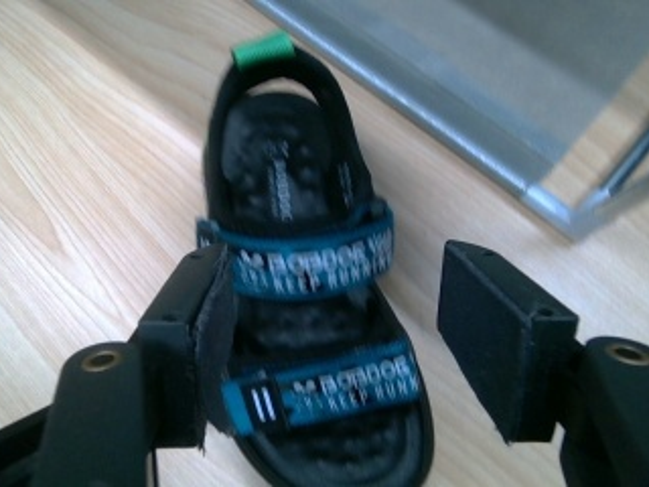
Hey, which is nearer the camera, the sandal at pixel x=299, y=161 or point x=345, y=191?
point x=345, y=191
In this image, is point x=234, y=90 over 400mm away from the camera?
No.
